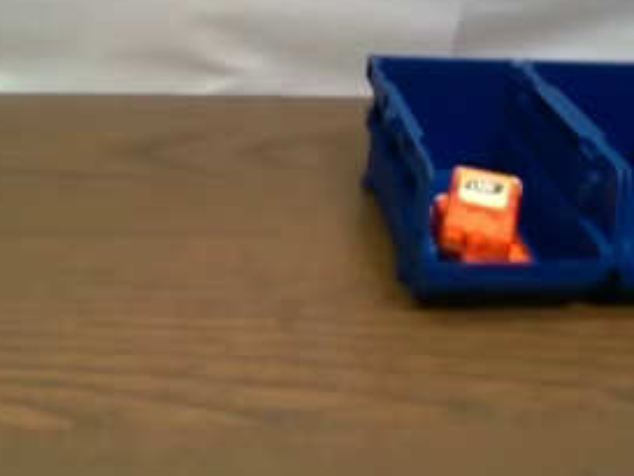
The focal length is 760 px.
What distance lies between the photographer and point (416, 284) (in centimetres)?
38.5

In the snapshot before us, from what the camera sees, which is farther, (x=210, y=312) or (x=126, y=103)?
(x=126, y=103)

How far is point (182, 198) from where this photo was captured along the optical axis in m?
0.473

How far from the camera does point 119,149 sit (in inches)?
20.50

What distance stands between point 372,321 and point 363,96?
0.288 m

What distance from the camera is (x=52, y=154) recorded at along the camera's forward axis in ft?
1.661

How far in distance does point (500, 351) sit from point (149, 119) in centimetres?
32.1

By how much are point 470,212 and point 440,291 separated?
4.6 cm

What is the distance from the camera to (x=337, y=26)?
0.586 metres

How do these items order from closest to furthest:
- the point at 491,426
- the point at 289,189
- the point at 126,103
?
1. the point at 491,426
2. the point at 289,189
3. the point at 126,103

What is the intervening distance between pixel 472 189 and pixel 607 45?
297mm

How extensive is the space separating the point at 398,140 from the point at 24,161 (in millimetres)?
253

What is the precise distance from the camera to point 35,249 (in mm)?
414

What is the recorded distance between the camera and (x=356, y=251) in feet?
1.440

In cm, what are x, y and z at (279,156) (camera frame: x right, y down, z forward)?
(-2.7, -5.7, 52.9)

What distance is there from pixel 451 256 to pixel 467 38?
27.6 cm

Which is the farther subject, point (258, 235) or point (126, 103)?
point (126, 103)

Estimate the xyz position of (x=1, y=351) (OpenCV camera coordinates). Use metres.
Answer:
(-0.148, 0.053, 0.345)

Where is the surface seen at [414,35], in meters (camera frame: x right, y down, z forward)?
(0.076, -0.160, 0.598)

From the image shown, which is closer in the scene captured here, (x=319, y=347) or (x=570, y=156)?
(x=319, y=347)

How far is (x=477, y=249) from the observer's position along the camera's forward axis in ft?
1.287

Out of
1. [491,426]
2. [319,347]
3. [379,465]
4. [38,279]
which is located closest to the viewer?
[379,465]

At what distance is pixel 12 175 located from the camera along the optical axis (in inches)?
18.82
